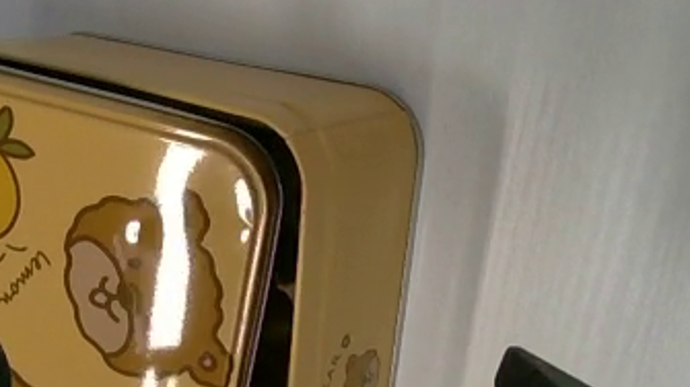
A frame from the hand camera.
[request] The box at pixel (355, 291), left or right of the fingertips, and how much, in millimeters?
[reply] Right 29 mm.
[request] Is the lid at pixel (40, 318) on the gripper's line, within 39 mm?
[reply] No.
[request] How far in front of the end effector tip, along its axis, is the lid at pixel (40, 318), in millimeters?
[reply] 63 mm.
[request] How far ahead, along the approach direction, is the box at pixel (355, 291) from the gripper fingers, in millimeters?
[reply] 65 mm.
